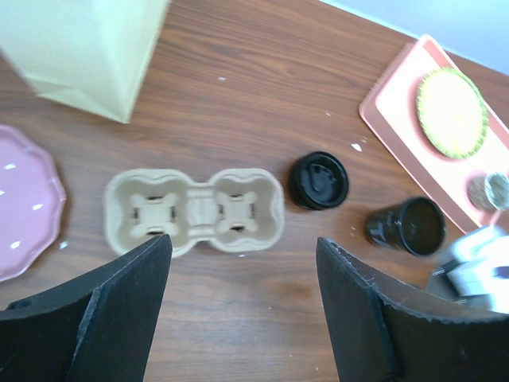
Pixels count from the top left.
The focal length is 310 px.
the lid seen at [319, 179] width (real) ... 91 mm
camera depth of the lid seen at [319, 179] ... 487 mm
